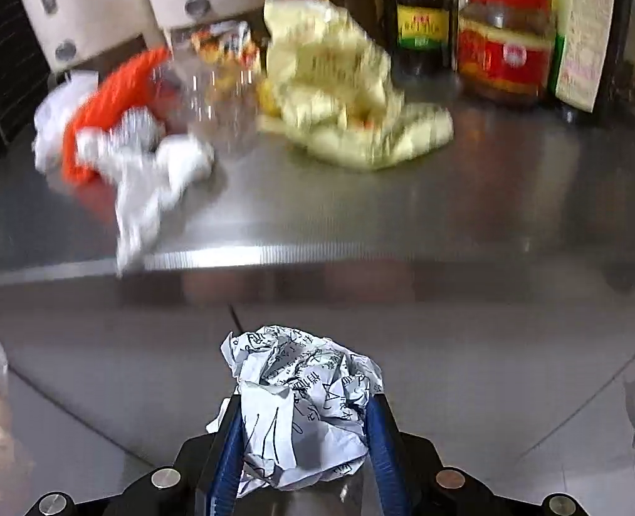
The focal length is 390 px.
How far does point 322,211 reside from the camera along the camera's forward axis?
20.5 cm

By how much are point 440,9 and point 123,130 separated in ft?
0.972

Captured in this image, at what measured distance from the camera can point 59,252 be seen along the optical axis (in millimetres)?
212

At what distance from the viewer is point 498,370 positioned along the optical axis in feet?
0.968

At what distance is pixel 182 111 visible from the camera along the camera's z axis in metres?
0.287

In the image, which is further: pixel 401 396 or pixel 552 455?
pixel 552 455

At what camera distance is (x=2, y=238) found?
9.42 inches

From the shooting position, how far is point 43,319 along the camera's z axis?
28.2 centimetres

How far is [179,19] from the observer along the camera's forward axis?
34.4cm

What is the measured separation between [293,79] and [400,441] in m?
0.217

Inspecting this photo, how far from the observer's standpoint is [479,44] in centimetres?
25.7

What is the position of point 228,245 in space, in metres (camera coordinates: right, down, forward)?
(-0.045, -0.007, 0.194)

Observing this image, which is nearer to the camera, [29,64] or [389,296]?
[389,296]

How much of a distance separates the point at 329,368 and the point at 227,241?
103mm

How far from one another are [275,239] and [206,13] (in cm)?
30.7

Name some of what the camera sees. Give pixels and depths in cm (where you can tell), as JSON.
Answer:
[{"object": "yellow wrapper", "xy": [341, 88], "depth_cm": 22.9}, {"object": "bottles", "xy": [523, 13]}, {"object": "paper ball", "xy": [301, 402]}]

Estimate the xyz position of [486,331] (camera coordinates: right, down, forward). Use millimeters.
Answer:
(121, 49, 254)
